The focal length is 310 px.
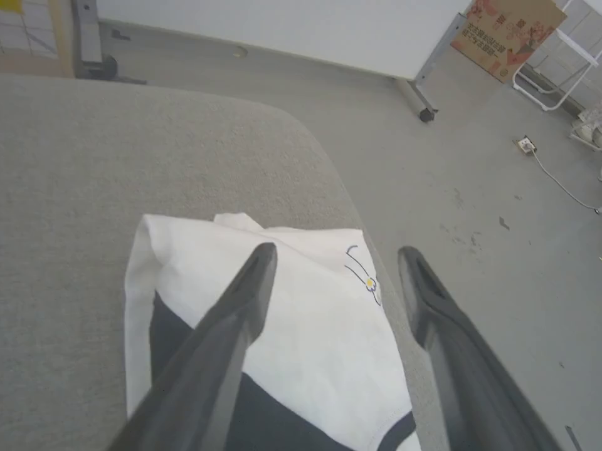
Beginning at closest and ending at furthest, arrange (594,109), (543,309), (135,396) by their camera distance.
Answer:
(135,396)
(543,309)
(594,109)

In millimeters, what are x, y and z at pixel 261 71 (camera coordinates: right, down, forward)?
(-135, -540, 1088)

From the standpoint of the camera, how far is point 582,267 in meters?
1.186

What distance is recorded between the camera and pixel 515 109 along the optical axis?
185.0 centimetres

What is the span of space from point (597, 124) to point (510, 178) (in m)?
1.361

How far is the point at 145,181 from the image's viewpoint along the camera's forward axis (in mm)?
261

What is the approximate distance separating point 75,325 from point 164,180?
0.127m

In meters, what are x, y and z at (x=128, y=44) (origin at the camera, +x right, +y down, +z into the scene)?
(-0.499, -0.524, 0.915)

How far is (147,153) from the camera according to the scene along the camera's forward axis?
0.278 m

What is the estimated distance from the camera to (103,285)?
0.207m

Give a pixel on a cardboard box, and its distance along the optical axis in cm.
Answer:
[513,32], 177.6 cm

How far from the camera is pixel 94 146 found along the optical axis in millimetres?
263

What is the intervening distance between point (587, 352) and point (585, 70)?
6.723 ft

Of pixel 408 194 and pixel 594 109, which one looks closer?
pixel 408 194

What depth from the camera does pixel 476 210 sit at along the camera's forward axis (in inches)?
44.22

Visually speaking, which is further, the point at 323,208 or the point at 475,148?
the point at 475,148

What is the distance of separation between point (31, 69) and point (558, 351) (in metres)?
1.597

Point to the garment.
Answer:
[312, 332]

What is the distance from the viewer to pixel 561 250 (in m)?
1.196
